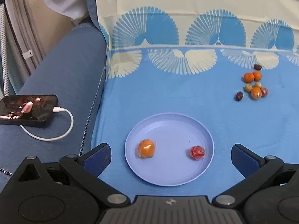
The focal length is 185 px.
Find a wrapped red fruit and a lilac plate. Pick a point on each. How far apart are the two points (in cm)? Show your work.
Wrapped red fruit: pixel (197, 152), depth ≈ 38.6 cm
Lilac plate: pixel (173, 178), depth ≈ 36.1 cm
Gap in the image plane ≈ 7.3 cm
Depth gap = 38.6 − 36.1 = 2.5 cm
Distance = √(gap in the image plane² + depth gap²) = √(7.3² + 2.5²) = 7.7 cm
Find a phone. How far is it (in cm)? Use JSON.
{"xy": [25, 109], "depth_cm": 27.5}
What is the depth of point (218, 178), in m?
0.363
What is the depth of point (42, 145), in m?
0.256
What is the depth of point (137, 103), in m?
0.544
